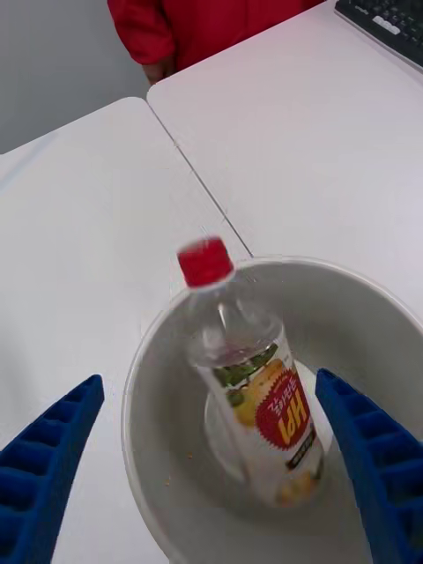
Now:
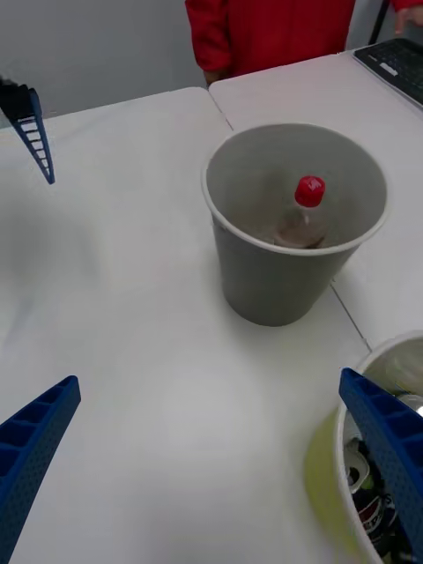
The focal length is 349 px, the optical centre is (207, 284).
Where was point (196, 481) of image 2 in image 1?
out of view
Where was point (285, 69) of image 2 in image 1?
[246, 47]
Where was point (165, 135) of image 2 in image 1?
[97, 185]
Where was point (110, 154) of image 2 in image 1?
[29, 229]
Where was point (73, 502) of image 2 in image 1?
out of view
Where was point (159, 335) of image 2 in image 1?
[128, 517]
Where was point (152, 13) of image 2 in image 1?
out of view
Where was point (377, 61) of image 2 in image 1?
[368, 14]
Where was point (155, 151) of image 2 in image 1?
[88, 213]
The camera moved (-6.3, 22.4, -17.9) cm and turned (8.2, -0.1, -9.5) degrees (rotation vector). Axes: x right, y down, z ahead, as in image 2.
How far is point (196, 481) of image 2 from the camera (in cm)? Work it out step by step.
Match in image 1: out of view, so can't triangulate
Depth ≈ 43.0 cm
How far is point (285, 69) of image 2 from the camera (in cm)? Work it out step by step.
Match in image 1: (246, 47)
Lens distortion: too large to triangulate
Depth ≈ 89.9 cm
